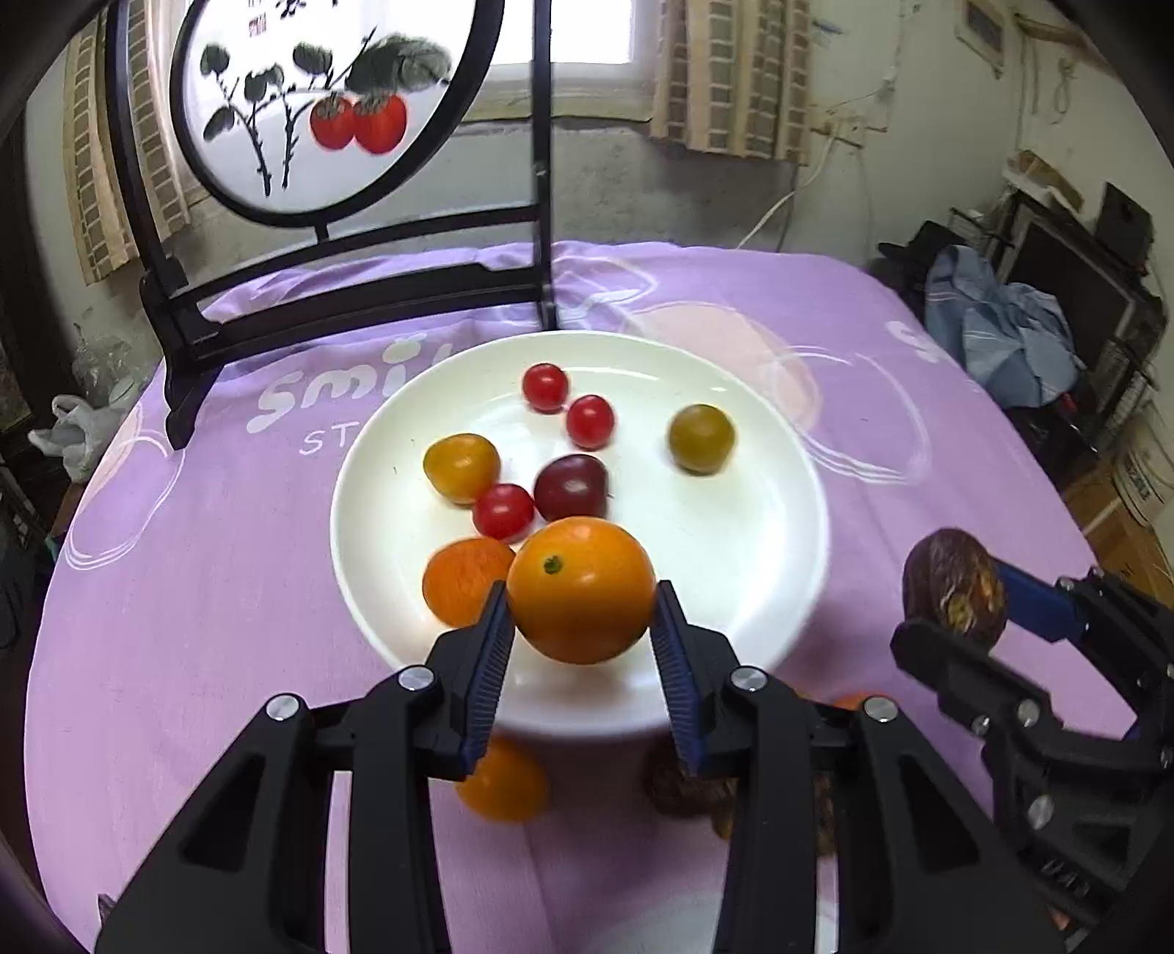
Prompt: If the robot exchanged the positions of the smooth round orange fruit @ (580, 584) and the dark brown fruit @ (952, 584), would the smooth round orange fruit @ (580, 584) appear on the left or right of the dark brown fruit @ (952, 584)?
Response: right

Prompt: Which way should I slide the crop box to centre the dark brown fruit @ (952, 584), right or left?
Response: right

